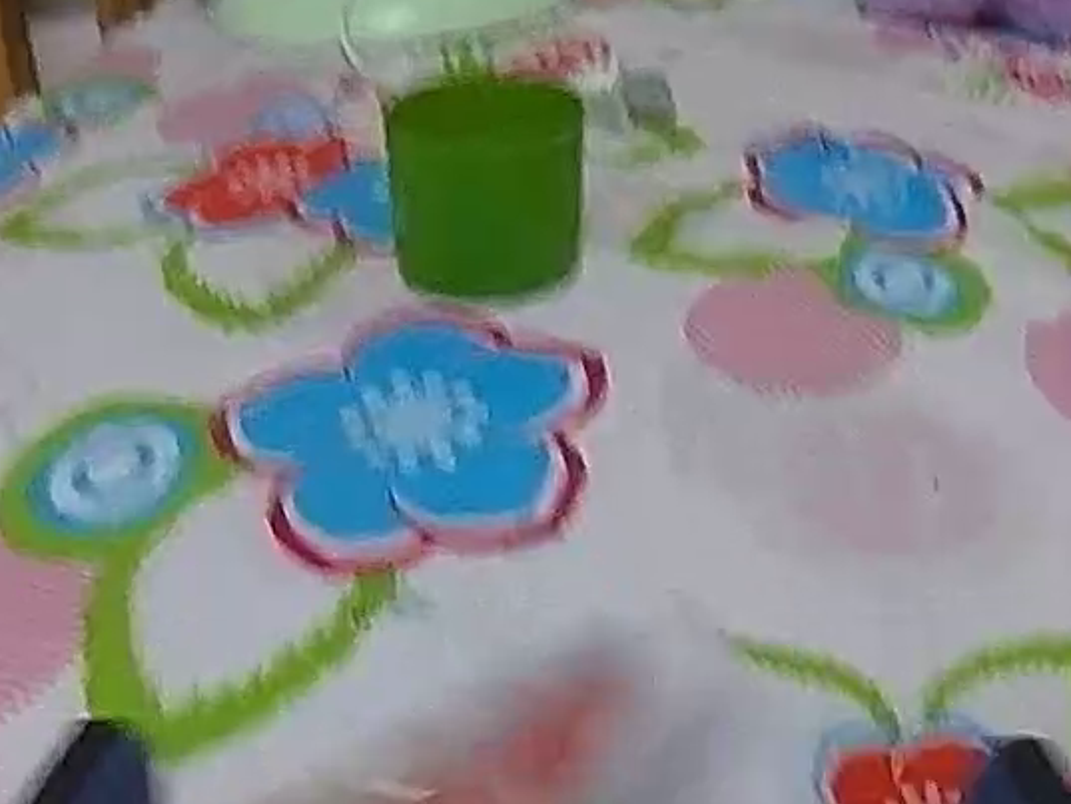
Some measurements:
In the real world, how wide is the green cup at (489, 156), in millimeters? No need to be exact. Roughly 47 millimeters.
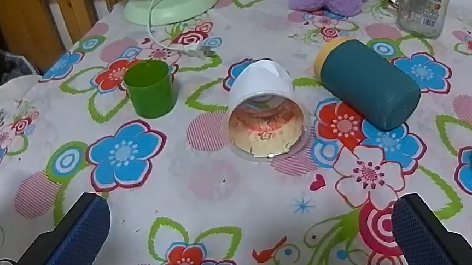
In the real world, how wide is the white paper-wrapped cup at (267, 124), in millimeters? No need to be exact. Roughly 67 millimeters.
